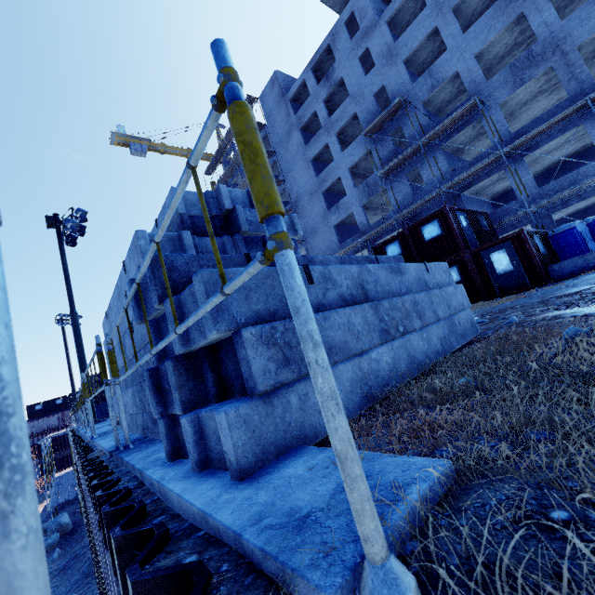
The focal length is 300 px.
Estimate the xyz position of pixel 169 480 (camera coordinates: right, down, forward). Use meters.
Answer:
(-0.77, 1.10, 1.79)

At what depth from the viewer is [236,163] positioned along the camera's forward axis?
140 feet

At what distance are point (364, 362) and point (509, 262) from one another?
14.4m

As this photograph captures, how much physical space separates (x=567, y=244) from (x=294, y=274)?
18767 millimetres

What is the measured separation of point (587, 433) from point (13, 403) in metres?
1.49

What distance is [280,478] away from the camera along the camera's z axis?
131 cm

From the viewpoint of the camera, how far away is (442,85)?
22.0m

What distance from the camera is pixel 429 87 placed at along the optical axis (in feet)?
73.7

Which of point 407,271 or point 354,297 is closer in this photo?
point 354,297

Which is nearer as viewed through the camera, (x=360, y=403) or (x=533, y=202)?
(x=360, y=403)

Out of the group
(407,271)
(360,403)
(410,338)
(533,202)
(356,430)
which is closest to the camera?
(356,430)

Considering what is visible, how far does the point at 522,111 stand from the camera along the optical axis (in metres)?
22.0

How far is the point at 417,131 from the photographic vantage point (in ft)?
77.3

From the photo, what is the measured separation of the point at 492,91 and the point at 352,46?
46.4 ft

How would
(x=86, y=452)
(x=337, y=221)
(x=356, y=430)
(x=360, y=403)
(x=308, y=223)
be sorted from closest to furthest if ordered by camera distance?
(x=356, y=430) → (x=360, y=403) → (x=86, y=452) → (x=337, y=221) → (x=308, y=223)

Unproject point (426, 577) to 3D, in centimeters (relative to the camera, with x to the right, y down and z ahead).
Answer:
(30, 64, 68)

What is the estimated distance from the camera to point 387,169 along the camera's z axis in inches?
967

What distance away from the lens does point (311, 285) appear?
2250mm

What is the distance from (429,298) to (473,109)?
76.8 feet

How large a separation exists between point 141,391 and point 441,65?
2835 centimetres

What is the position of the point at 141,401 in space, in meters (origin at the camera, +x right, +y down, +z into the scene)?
(-2.02, 1.34, 3.85)

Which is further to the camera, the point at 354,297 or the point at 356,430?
the point at 354,297

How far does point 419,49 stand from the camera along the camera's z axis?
23797 mm
